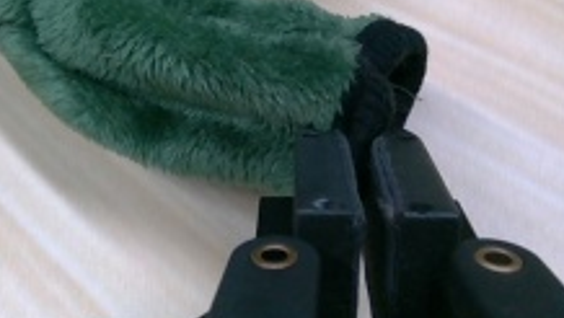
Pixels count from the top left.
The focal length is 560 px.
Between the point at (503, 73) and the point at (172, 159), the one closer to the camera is the point at (172, 159).
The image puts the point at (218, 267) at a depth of 14 cm.
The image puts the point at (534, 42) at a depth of 16 cm.
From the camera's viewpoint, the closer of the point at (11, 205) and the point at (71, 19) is the point at (71, 19).
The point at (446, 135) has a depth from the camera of 15 cm.
